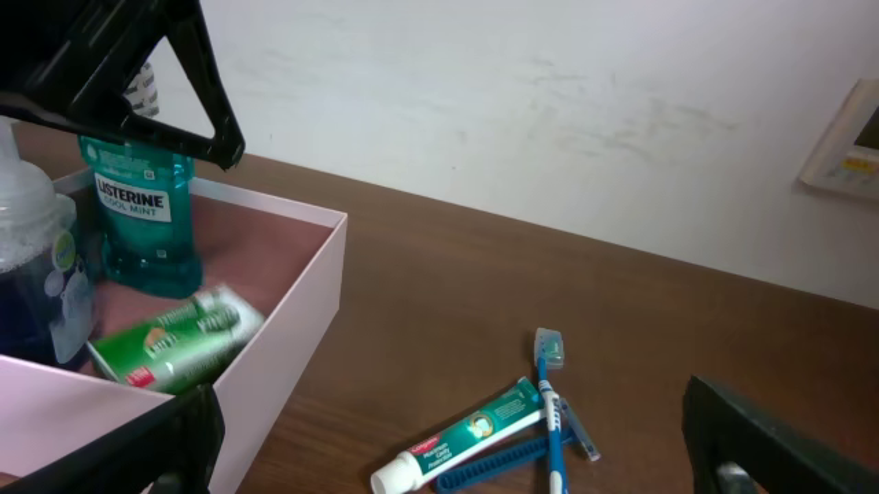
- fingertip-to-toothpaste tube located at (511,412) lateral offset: 5.1 centimeters right
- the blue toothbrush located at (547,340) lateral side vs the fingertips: Right
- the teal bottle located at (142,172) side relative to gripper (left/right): Left
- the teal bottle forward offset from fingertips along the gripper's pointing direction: 21.9 centimeters
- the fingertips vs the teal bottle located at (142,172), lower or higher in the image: Lower
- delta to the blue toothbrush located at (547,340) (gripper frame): 9.3 centimeters right; 16.0 centimeters down; 24.0 centimeters forward
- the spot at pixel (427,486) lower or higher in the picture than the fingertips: Lower
